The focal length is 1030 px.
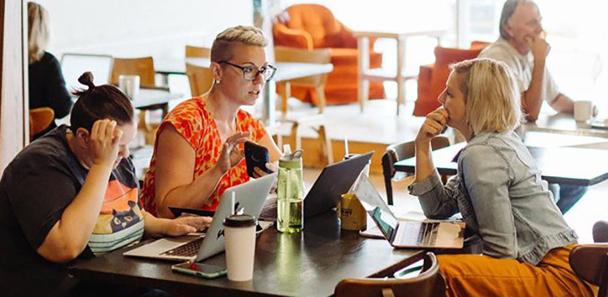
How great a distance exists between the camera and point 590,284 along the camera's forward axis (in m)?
2.95

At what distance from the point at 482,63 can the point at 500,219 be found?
51cm

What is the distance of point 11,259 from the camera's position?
2.69m

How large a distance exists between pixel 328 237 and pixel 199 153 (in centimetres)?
67

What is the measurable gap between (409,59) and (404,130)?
162cm

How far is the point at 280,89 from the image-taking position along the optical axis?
29.6 ft

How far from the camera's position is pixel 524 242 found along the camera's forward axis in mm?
3097

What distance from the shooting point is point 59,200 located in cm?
262

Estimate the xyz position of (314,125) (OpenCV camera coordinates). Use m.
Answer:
(0.08, -0.18, 8.12)

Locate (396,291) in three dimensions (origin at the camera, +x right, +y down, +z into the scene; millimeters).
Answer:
(206, 320, 2310)

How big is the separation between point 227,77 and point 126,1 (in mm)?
2847

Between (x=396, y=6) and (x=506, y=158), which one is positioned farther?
(x=396, y=6)

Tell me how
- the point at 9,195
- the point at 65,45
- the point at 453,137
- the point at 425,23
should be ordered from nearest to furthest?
the point at 9,195 < the point at 65,45 < the point at 453,137 < the point at 425,23

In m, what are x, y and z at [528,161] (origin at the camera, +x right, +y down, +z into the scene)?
(0.69, 0.04, 3.18)

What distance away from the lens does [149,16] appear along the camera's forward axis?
251 inches

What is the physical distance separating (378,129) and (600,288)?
215 inches

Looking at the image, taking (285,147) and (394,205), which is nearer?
(285,147)

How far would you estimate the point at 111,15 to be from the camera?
6030 millimetres

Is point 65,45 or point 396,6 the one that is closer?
point 65,45

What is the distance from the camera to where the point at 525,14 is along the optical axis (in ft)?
17.7

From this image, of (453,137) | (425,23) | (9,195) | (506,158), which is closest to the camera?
(9,195)

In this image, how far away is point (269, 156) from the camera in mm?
3292

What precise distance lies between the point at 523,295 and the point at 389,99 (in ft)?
22.7
